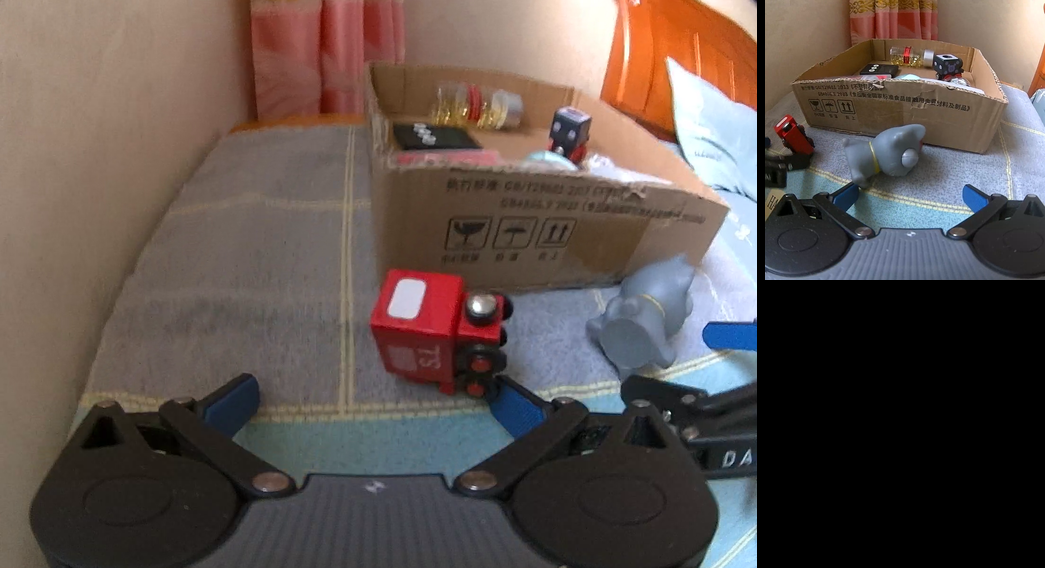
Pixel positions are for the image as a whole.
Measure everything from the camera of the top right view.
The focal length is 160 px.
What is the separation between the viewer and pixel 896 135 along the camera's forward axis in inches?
4.97

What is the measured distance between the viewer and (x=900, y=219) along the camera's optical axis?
12.9cm

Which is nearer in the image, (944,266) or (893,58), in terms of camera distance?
(944,266)

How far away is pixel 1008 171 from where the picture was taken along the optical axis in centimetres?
15.9

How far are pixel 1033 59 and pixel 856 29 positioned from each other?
104.9cm

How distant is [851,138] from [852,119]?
0.026m

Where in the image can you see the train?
(793, 135)

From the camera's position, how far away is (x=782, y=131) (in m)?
0.142

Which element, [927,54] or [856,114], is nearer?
[856,114]

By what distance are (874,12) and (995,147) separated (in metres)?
0.500

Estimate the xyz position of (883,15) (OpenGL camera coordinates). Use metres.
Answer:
(-0.068, 0.383, -0.382)

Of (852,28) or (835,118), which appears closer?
(835,118)

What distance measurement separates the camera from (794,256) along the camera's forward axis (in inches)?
1.23

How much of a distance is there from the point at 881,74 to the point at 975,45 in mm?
855

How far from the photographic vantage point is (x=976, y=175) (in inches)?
6.22

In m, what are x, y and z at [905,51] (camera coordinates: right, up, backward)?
(-0.002, 0.183, -0.297)

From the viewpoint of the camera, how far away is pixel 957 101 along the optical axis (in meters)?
0.132

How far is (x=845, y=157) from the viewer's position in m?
0.175
